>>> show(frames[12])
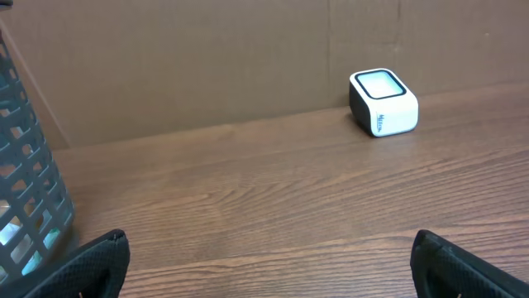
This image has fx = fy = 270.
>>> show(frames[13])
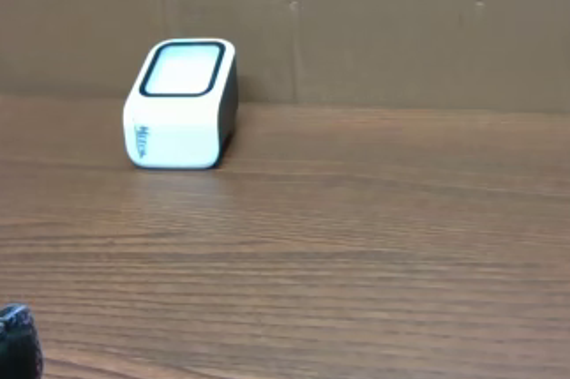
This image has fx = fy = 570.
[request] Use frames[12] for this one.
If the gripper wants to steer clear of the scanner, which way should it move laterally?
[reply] left
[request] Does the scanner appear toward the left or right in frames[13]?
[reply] left
